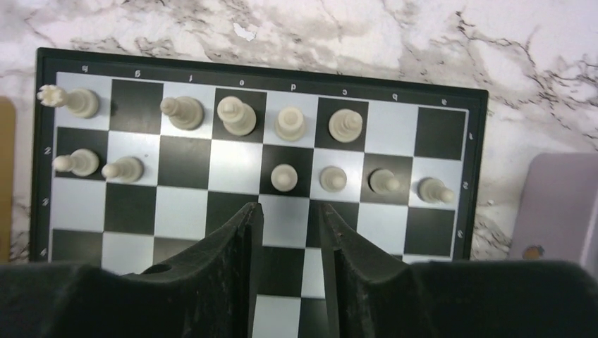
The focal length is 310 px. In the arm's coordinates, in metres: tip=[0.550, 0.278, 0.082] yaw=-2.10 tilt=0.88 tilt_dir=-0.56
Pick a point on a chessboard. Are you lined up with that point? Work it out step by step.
Chessboard: pixel (119, 215)
Where the gripper would land, going straight down: (290, 201)
Error right in the image ≈ -0.106 m
Error up in the image ≈ -0.007 m
Image right, in the arm's axes = (cos(yaw), sin(yaw)) = (cos(-2.10), sin(-2.10)) = (-0.505, -0.863)
Image up, in the arm's axes = (-sin(yaw), cos(yaw)) = (0.863, -0.505)
Move = error right * image right + error up * image up = -0.106 * (-0.505, -0.863) + (-0.007) * (0.863, -0.505) = (0.047, 0.095) m
New position = tip + move = (0.550, 0.278) + (0.047, 0.095) = (0.597, 0.373) m
Distance to move = sqrt(0.047^2 + 0.095^2) = 0.106 m
Lined up (within 0.02 m)? 0.106 >= 0.02, so no
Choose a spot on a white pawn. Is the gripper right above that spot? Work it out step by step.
White pawn: pixel (80, 163)
Where the gripper would land, going straight down: (290, 201)
Error right in the image ≈ -0.124 m
Error up in the image ≈ 0.025 m
Image right, in the arm's axes = (cos(yaw), sin(yaw)) = (cos(-2.10), sin(-2.10)) = (-0.505, -0.863)
Image up, in the arm's axes = (-sin(yaw), cos(yaw)) = (0.863, -0.505)
Move = error right * image right + error up * image up = -0.124 * (-0.505, -0.863) + 0.025 * (0.863, -0.505) = (0.084, 0.094) m
New position = tip + move = (0.550, 0.278) + (0.084, 0.094) = (0.634, 0.372) m
Distance to move = sqrt(0.084^2 + 0.094^2) = 0.126 m
Lined up (within 0.02 m)? 0.126 >= 0.02, so no
